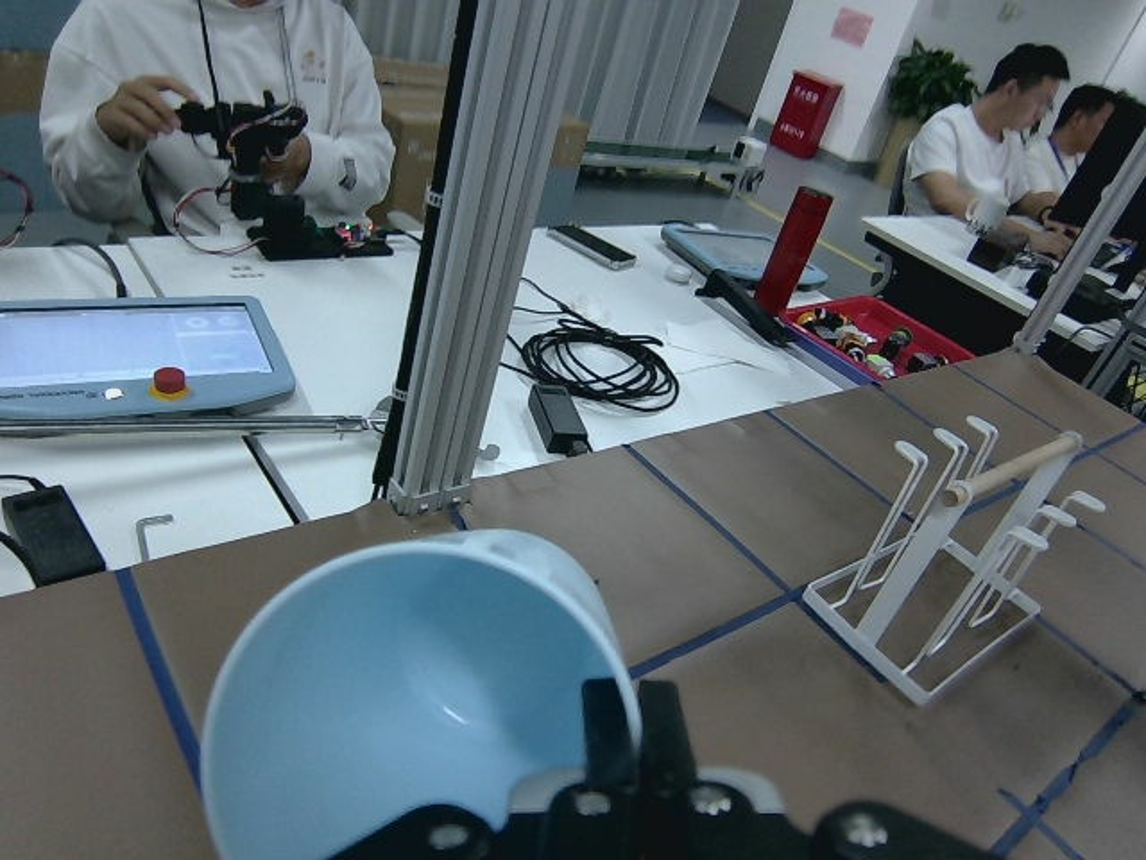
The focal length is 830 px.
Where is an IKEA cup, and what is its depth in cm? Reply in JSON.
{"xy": [412, 672], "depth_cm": 21.2}
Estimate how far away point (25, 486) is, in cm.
70.3
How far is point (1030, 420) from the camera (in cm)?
122.6
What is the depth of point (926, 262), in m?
2.27
